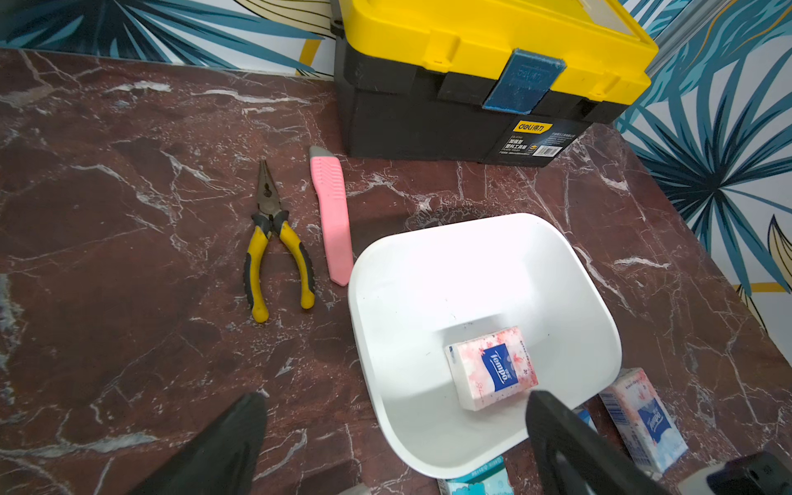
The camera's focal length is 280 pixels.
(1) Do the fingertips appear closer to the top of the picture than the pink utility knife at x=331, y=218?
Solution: No.
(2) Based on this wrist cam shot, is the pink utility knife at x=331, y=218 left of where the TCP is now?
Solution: yes
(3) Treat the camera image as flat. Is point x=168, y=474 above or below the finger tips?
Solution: In the camera image, point x=168, y=474 is below the finger tips.
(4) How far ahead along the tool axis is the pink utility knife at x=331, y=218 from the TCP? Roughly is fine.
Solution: Looks like 21 cm.
